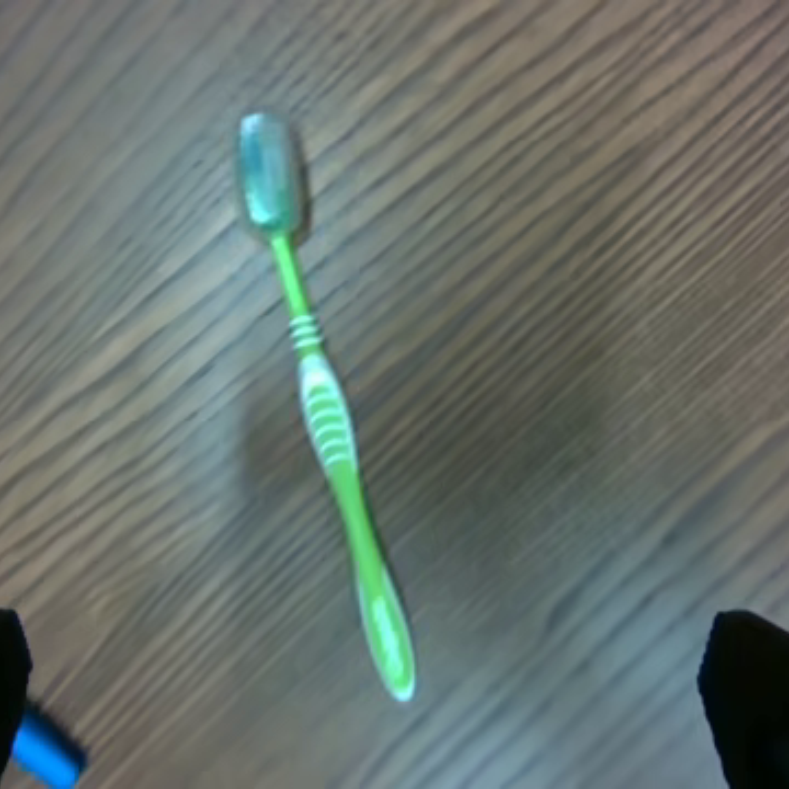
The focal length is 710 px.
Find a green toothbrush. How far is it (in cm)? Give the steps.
Location: (268, 172)
Edge pixels: (254, 116), (390, 694)
Size in the image = sqrt((390 - 254)^2 + (694 - 116)^2) = 594 px
Physical size: about 19.2 cm
Distance = focal length * physical size / size in the image = 710 * 19.2 / 594 = 22.9 cm
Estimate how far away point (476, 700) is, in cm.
23.9
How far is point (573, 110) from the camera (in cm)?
21.8
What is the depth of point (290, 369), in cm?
22.8
